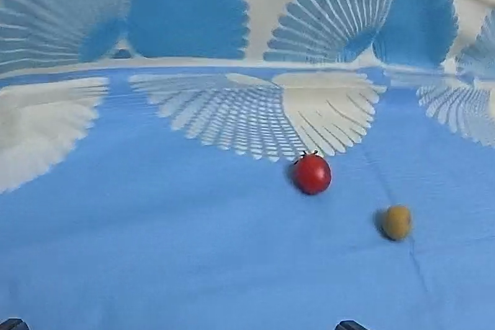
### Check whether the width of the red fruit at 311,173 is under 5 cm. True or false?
True.

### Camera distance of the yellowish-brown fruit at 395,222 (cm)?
35.5

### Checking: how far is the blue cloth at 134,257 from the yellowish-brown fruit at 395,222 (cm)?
21.3

